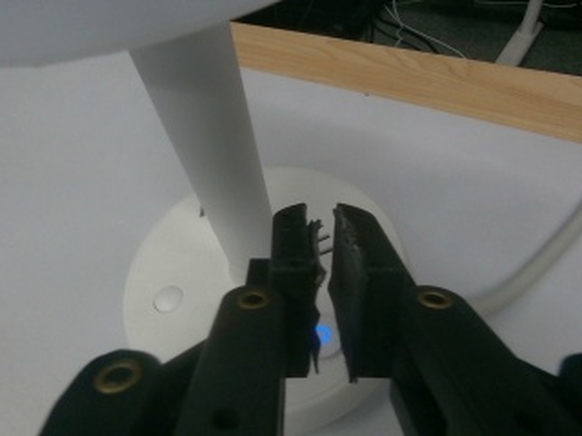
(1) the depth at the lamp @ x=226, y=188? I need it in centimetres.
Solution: 11.5 cm
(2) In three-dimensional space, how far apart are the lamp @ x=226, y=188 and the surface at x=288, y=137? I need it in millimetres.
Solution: 146 mm
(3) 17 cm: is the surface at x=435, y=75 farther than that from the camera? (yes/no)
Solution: yes
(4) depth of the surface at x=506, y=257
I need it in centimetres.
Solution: 18.1 cm
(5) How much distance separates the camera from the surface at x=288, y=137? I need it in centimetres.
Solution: 25.4 cm
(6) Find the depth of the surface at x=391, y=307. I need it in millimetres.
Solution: 73 mm
